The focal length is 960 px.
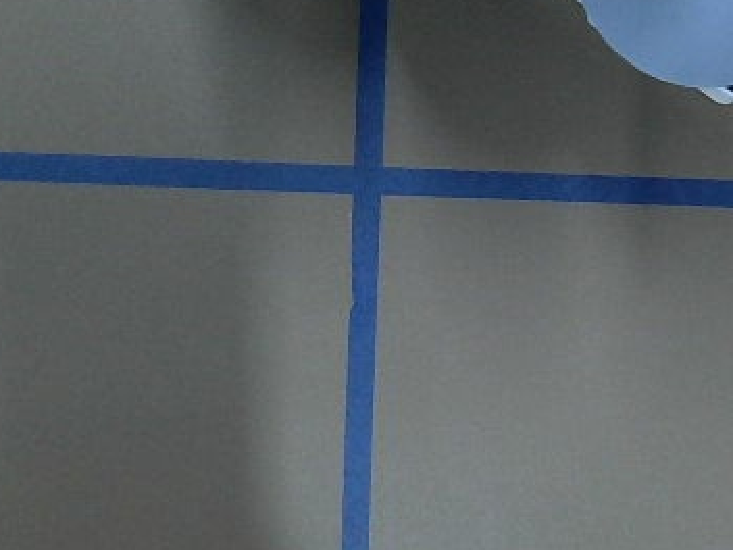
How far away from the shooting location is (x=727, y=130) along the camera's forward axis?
1.117 ft

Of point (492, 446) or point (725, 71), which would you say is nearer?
point (725, 71)

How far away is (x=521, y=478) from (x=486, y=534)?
2.4cm

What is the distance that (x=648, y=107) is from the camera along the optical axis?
13.48 inches

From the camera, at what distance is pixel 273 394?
0.35 meters

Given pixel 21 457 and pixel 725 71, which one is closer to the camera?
pixel 725 71

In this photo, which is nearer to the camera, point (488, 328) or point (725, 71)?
point (725, 71)

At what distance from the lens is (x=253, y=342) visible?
35.2 centimetres

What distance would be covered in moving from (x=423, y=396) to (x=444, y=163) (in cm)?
8.5

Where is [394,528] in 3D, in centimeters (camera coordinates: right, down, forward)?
(1.0, 9.3, 35.0)

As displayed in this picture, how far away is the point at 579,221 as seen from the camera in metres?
0.34

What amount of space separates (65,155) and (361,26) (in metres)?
0.11

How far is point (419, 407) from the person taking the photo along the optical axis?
1.144 ft

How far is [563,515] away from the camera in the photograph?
346 mm

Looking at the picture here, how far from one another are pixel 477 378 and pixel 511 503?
48mm

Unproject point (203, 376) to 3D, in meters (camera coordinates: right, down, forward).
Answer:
(-0.058, 0.037, 0.353)

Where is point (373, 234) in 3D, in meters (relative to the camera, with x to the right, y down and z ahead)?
(0.003, -0.015, 0.349)

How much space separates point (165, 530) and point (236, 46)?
0.17 m

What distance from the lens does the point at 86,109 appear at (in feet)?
1.16

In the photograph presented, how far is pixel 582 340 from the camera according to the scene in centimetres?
34.5

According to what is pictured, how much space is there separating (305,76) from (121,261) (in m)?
0.09
